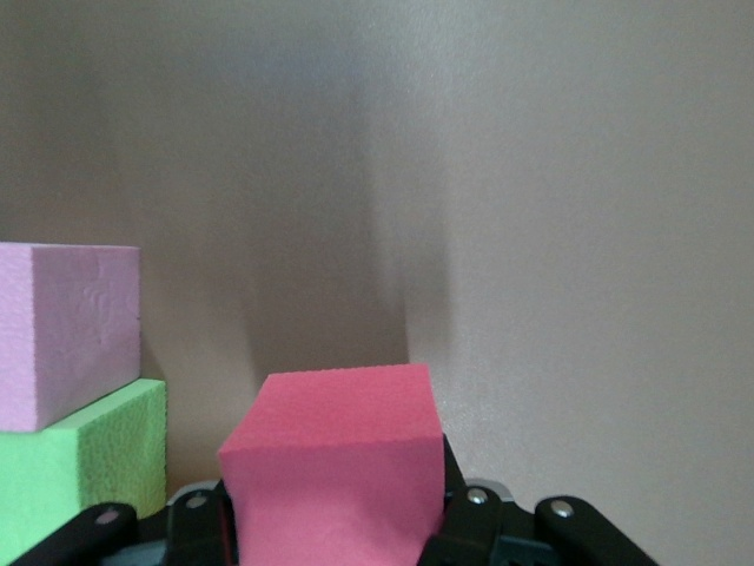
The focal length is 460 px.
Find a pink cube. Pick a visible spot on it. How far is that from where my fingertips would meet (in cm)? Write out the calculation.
Where the fingertips would meet: at (349, 450), depth: about 16.4 cm
Pink cube: at (68, 297), depth: about 15.7 cm
Forward = object depth - fingertip depth = 15.7 - 16.4 = -0.7 cm
Right of the fingertips: about -9.7 cm
Down from the fingertips: about -5.5 cm
Total distance = sqrt(forward^2 + right^2 + down^2) = sqrt((-0.7)^2 + (-9.7)^2 + (-5.5)^2) = 11.2 cm
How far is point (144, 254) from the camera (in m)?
0.20
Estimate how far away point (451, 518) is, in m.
0.10
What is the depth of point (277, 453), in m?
0.11
